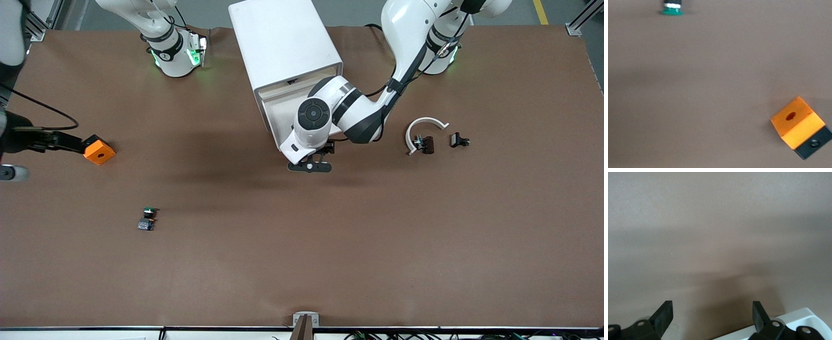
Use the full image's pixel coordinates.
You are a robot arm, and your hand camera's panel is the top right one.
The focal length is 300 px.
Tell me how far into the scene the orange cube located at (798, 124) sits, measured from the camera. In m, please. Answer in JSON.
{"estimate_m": 0.539}
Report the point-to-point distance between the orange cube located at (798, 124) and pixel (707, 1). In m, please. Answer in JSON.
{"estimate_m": 0.264}
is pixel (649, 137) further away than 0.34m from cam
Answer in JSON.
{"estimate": true}
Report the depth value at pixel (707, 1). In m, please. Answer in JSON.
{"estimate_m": 0.522}
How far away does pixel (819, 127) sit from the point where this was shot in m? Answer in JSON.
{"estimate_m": 0.541}
